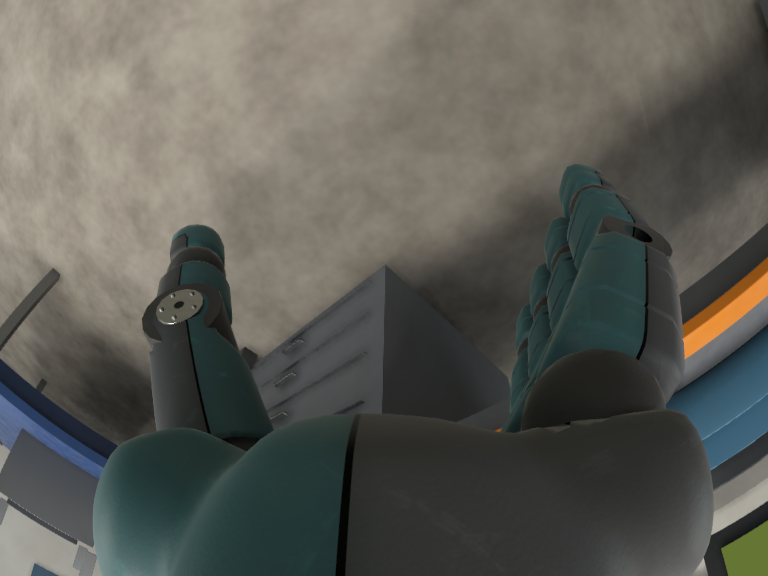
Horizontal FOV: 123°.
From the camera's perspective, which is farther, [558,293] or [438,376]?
[438,376]

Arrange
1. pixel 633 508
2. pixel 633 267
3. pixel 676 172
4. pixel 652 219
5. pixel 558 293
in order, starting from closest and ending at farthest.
pixel 633 508 < pixel 633 267 < pixel 558 293 < pixel 676 172 < pixel 652 219

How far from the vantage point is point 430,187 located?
44.64 inches

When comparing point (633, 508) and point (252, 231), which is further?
point (252, 231)

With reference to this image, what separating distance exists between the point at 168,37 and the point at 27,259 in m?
1.577

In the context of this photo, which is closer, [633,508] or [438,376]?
[633,508]

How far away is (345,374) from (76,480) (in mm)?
1617

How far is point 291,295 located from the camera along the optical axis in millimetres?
1425

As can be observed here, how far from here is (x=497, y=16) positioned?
78.1cm

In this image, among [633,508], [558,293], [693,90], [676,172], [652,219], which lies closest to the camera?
[633,508]

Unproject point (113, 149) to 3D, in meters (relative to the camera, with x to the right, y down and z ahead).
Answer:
(-1.020, -0.522, 1.008)

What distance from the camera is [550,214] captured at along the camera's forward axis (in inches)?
46.25

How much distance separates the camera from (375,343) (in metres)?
0.963

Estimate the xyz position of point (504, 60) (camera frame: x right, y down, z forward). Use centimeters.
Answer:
(35.5, -67.0, 86.4)

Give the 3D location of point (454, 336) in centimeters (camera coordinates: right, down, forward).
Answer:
(27.2, 18.7, 135.4)

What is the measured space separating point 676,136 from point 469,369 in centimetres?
121.4

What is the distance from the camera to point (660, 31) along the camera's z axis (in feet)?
2.333

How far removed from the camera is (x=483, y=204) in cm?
116.5

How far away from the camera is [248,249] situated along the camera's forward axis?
1.290 meters

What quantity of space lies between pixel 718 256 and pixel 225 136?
223.5 cm

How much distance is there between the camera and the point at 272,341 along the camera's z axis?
1.598 metres

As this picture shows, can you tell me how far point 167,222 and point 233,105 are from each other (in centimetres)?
55.4

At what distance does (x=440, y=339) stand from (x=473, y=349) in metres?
0.281
